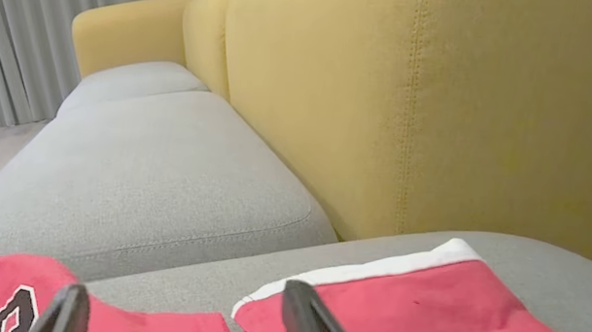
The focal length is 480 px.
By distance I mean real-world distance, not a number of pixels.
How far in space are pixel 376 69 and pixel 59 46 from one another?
3.29 meters

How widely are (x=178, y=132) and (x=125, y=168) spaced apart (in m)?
0.24

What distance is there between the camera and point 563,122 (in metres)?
0.60

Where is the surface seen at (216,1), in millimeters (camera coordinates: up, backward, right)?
(537, -1677, -268)

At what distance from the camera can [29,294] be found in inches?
11.13

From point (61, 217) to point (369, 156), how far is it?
0.40 metres

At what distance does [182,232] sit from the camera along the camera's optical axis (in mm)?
562

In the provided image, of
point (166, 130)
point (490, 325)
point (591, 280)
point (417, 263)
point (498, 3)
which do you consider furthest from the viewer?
point (166, 130)

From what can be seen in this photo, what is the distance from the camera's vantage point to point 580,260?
448 mm

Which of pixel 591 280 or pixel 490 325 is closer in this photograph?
pixel 490 325

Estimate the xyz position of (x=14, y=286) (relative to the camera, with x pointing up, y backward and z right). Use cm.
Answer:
(-8.0, -29.0, -19.2)

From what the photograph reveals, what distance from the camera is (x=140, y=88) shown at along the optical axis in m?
1.75

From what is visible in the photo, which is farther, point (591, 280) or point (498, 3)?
point (498, 3)

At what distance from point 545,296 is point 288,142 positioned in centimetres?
61.9

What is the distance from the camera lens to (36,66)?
326.7cm

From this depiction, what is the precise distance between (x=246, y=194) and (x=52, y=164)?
0.38 m

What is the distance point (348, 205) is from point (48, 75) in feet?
10.75

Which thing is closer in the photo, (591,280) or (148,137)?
(591,280)

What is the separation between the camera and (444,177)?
59.2cm

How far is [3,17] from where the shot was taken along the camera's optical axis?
123.52 inches

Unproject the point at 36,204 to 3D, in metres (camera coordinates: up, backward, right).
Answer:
(-0.046, -0.608, -0.355)

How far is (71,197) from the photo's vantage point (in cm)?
62.1

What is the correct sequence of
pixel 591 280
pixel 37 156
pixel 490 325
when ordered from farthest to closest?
1. pixel 37 156
2. pixel 591 280
3. pixel 490 325
